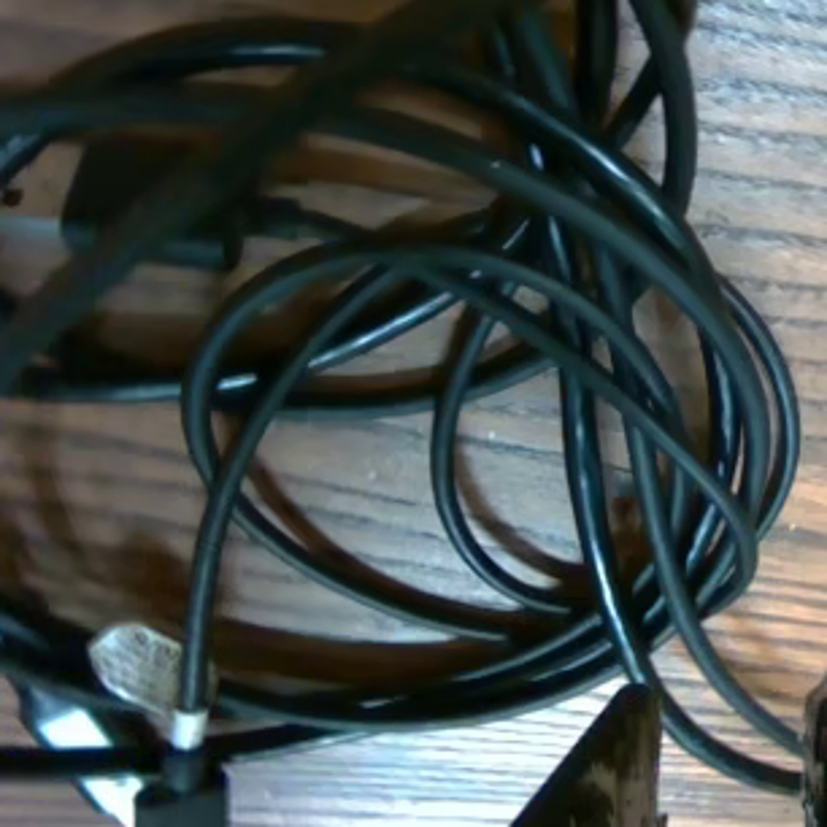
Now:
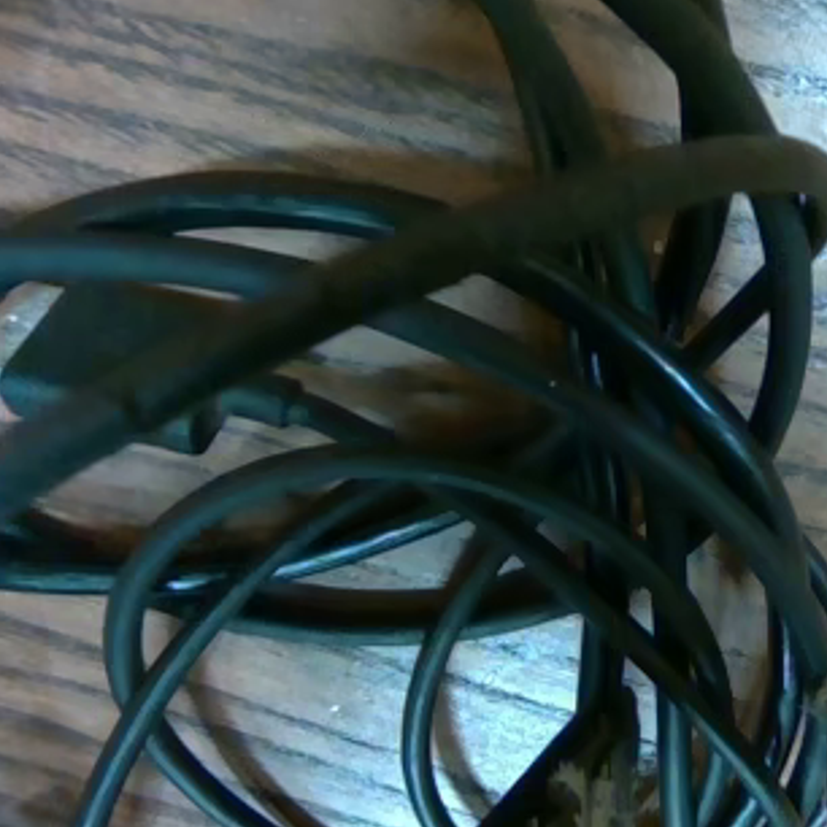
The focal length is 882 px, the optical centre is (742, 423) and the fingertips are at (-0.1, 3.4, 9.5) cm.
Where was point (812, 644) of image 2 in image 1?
[743, 364]
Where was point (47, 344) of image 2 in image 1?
[83, 194]
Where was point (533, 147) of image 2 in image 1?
out of view
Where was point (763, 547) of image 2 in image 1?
[693, 287]
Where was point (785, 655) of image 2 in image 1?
[720, 381]
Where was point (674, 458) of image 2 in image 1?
[613, 222]
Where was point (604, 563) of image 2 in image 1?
[569, 323]
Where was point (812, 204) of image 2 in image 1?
out of view
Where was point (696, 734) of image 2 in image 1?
[660, 454]
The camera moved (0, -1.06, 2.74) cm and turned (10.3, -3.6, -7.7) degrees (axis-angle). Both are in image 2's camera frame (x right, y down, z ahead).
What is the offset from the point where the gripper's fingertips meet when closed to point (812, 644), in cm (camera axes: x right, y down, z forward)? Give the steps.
In image 1: (743, 364)
Lens distortion: small
Corrected for the turn = (743, 364) rotated by (-10.3, 3.6, 7.7) degrees = (796, 527)
Parallax in y = 527 - 644 = -117 px
Pixels from centre = 527 - 423 = 104 px
Depth = (focal length × move down - pixels from centre × move ahead) / parallax = (882 × (-1.06) - 104 × 2.74) / (-117) = (-934.92 - 284.96) / (-117) = -1219.88 / (-117) = 10.4 cm
Right of the camera = (x - centre x) × depth / focal length = (812 - 742) × 10.4 / 882 = 0.8 cm
Down from the camera = (y - centre y) × depth / focal length = (644 - 423) × 10.4 / 882 = 2.6 cm
Offset = (right, down, depth) - fingertips = (0.8, 2.6, 10.4) - (-0.1, 3.4, 9.5) = (0.9, -0.8, 0.9) cm
Would closing now pinch that exact spot? maybe
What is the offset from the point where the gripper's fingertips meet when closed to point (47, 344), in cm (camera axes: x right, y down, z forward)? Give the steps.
In image 1: (83, 194)
Lens distortion: small
Corrected for the turn = (83, 194) rotated by (-10.3, 3.6, 7.7) degrees = (210, 288)
Parallax in x = 210 - 47 = 163 px
Pixels from centre = 210 - 742 = -532 px
Depth = (focal length × move right - pixels from centre × move ahead) / parallax = (882 × 0 - (-532) × 2.74) / 163 = (0 - (-1457.68)) / 163 = 1457.68 / 163 = 8.9 cm
Right of the camera = (x - centre x) × depth / focal length = (47 - 742) × 8.9 / 882 = -7.0 cm
Down from the camera = (y - centre y) × depth / focal length = (344 - 423) × 8.9 / 882 = -0.8 cm
Offset = (right, down, depth) - fingertips = (-7.0, -0.8, 8.9) - (-0.1, 3.4, 9.5) = (-6.9, -4.2, -0.6) cm
Would closing now pinch that exact spot? no
